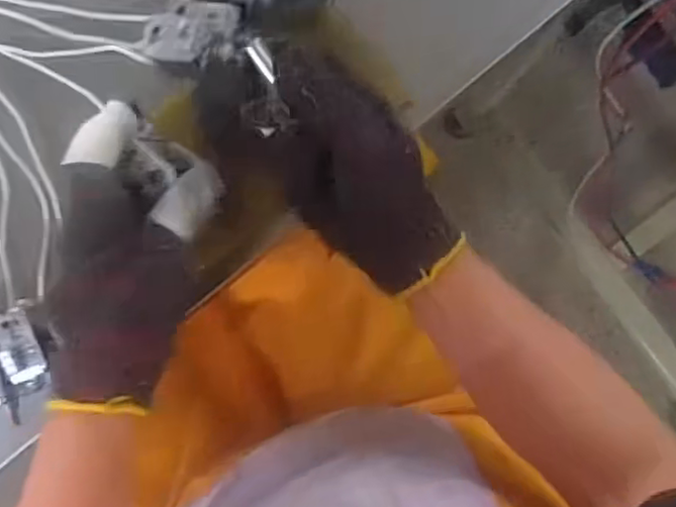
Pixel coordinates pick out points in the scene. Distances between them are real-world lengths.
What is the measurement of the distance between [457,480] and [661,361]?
2.931 feet

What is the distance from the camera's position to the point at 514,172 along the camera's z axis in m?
1.22

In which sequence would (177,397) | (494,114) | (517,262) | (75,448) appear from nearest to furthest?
(75,448) → (177,397) → (494,114) → (517,262)

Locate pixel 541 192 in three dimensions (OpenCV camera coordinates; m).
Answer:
(0.374, -0.112, 1.199)

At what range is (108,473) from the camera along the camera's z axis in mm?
329

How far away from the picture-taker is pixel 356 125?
345 mm

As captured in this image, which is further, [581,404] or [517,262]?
[517,262]

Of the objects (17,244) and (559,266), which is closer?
(17,244)

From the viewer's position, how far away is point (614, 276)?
3.821ft

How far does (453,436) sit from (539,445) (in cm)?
7.9

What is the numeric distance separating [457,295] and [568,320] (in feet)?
3.39

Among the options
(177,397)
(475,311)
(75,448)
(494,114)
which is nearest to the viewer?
(75,448)

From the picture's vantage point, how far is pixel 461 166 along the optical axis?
1.30m

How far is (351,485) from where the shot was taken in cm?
40.0

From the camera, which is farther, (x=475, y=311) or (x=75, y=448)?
(x=475, y=311)

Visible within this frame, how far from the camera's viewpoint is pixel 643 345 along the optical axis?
1.17m

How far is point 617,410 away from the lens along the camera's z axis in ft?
1.13

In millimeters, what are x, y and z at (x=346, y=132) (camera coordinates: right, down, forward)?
(5, -64, 348)

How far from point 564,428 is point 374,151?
17.8 cm

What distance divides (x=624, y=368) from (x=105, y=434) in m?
1.20

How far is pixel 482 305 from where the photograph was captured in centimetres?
36.0

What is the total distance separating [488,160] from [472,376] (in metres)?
0.94

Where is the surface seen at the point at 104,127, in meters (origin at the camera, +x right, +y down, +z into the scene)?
(-0.124, -0.067, 0.357)
